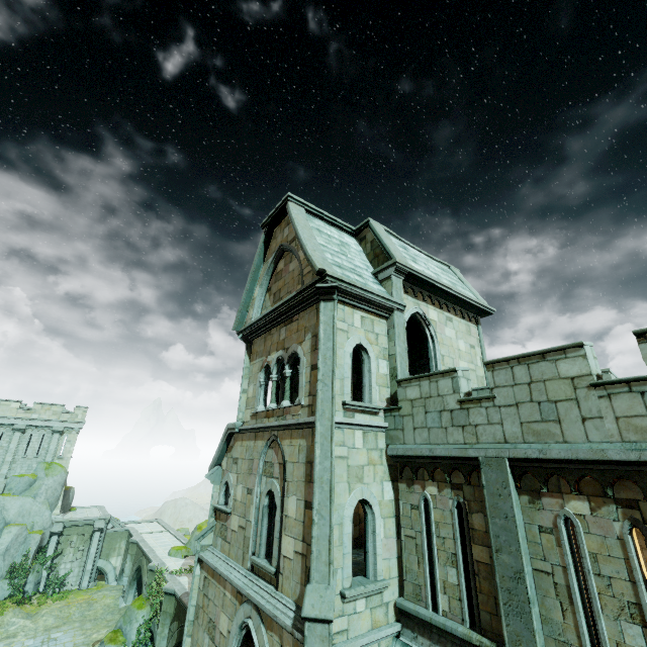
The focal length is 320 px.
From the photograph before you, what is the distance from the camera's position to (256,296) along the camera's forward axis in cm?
1400

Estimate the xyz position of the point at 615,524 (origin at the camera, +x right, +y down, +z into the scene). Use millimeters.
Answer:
(5011, 3448, 5559)

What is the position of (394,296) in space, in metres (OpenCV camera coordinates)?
(2.55, -0.96, 11.56)

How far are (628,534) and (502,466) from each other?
2037mm

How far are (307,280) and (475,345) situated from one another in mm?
8861

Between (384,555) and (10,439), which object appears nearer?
(384,555)

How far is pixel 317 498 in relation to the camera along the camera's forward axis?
796 centimetres

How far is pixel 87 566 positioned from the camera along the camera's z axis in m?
32.1

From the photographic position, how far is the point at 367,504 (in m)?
8.81

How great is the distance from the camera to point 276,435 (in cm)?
1054

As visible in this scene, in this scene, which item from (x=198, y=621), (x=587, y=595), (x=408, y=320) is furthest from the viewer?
(x=408, y=320)

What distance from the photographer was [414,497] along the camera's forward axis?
8750 mm

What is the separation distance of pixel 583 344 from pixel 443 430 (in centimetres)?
368

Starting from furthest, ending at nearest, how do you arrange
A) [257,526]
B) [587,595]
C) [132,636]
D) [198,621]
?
[132,636] > [198,621] > [257,526] > [587,595]

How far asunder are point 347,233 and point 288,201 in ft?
10.1

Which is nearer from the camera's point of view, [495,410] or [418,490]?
[495,410]

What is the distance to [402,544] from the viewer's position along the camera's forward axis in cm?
870

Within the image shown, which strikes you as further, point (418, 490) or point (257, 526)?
point (257, 526)

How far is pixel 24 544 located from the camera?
29.0 metres

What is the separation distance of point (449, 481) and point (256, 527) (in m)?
6.25

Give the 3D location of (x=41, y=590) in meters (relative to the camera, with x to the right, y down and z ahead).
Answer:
(-25.95, 24.64, 29.81)

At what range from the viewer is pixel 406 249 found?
14.5 meters

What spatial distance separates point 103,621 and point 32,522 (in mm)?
11472
